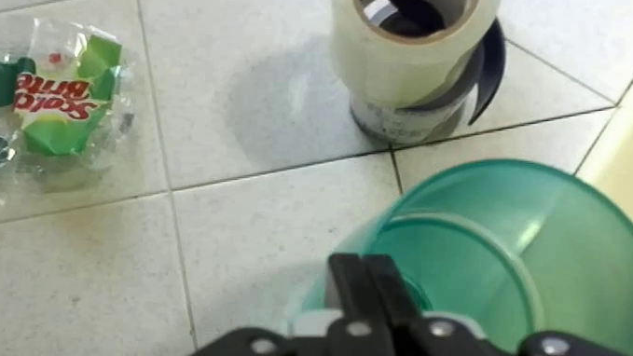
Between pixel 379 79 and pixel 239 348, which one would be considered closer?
pixel 239 348

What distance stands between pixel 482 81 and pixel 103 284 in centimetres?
19.3

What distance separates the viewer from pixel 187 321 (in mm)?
313

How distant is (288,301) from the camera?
1.042 feet

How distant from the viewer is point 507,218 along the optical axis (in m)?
0.20

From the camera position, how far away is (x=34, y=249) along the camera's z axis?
0.32 metres

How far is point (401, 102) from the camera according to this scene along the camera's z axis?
27.8cm

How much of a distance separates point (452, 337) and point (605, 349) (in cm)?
2.6

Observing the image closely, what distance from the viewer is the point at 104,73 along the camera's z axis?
324 millimetres

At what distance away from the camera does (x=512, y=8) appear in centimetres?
35.5

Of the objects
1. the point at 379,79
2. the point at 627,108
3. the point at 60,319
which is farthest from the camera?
the point at 627,108

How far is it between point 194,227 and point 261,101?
2.79 inches

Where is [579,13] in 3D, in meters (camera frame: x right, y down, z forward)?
(0.125, -0.079, 0.356)

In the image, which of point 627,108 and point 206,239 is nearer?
point 206,239

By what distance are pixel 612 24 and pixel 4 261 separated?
1.035 feet

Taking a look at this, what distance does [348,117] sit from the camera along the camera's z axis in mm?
339

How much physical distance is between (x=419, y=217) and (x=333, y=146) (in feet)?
0.44

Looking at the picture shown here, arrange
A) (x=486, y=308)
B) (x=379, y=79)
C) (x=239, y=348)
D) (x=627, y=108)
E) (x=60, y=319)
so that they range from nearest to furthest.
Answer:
(x=239, y=348)
(x=486, y=308)
(x=379, y=79)
(x=60, y=319)
(x=627, y=108)

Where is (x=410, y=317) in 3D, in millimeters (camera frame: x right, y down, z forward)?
(18, 28, 137)

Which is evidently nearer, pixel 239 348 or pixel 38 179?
pixel 239 348

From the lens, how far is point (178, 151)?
1.086ft

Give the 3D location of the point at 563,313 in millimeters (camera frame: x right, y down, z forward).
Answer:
(67, 38, 197)

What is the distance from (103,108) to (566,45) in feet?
0.74
